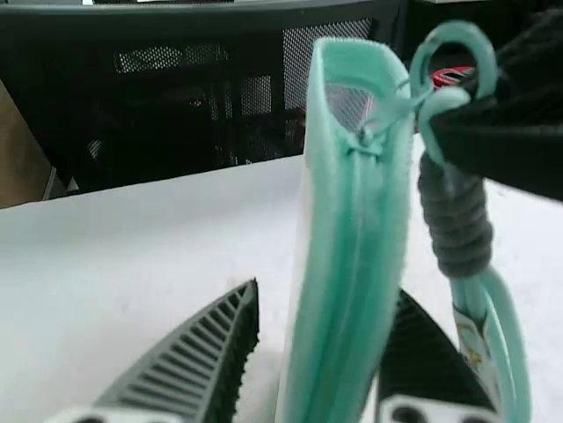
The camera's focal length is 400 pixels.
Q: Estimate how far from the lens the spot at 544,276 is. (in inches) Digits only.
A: 13.6
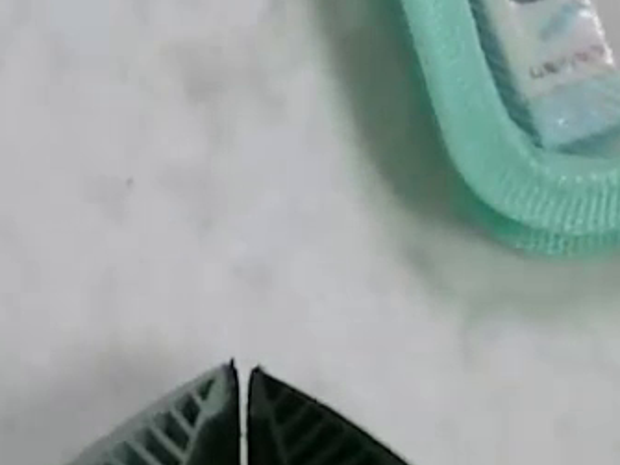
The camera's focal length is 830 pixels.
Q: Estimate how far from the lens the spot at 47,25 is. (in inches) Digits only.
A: 7.3
